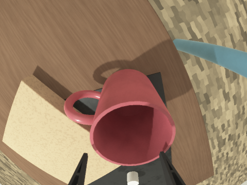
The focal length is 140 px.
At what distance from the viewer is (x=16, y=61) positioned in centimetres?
18.0

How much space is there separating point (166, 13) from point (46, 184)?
4.014 feet

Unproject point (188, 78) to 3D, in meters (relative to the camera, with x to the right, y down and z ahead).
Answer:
(0.102, -0.023, 0.202)

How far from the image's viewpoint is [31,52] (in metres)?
0.18

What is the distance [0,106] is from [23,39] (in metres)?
0.16

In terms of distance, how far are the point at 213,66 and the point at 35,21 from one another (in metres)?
1.34

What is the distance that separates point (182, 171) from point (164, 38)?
12.64 inches

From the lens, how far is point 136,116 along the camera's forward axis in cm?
21.2

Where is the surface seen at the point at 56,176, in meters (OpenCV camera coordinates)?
(-0.150, 0.193, 0.252)

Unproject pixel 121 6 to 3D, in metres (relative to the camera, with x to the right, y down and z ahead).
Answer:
(-0.001, -0.113, 0.160)

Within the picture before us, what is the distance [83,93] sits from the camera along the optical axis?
170 millimetres

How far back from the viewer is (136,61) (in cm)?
19.1

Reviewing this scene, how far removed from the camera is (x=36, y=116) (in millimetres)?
185

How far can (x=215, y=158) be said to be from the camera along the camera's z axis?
162.8 cm

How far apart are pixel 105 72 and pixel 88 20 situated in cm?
7.8

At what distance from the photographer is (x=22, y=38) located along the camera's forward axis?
0.17 meters

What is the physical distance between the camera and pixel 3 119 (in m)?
0.23

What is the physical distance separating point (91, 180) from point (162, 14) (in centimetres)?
109.4
